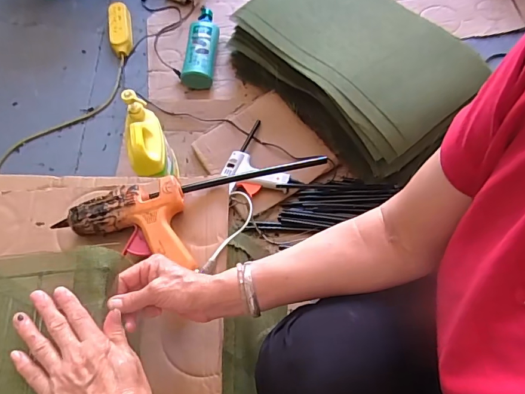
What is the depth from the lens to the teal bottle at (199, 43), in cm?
114.9
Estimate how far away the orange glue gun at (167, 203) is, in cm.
57.2
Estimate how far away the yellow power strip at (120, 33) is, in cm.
120.0
